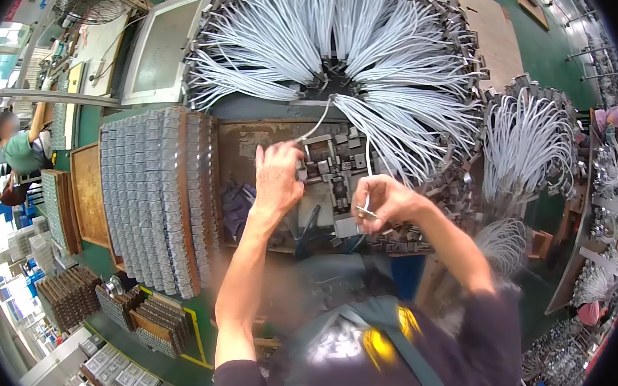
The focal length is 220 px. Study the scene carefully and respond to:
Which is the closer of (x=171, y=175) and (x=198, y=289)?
(x=171, y=175)

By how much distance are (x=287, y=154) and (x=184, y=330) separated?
7.074ft

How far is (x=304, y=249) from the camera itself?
601 millimetres

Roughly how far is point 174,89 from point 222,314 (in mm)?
719

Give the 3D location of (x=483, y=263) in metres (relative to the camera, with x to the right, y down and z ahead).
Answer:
(0.330, 0.136, 0.313)

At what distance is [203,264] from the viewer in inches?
21.68

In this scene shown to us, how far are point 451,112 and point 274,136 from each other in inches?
19.46

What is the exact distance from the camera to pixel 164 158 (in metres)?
0.418

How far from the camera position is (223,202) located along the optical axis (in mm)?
639

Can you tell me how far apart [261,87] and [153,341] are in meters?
2.373

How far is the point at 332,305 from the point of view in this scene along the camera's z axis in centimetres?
36.5

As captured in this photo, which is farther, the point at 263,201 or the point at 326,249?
the point at 326,249

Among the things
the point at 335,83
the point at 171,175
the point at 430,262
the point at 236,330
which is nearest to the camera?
the point at 236,330

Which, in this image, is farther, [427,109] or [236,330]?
[427,109]

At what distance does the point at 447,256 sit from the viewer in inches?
13.82

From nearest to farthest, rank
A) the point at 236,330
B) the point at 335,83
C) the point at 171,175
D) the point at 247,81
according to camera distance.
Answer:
the point at 236,330, the point at 171,175, the point at 247,81, the point at 335,83

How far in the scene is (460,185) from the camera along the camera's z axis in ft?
1.874

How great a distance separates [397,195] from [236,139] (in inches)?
19.41

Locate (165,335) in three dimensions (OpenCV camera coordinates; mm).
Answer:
(-1273, 1293, 1391)

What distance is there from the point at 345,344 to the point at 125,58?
53.21 inches

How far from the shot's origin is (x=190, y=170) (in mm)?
501

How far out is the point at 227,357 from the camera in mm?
261

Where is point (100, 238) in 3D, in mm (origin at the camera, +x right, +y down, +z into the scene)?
(-1107, 256, 786)
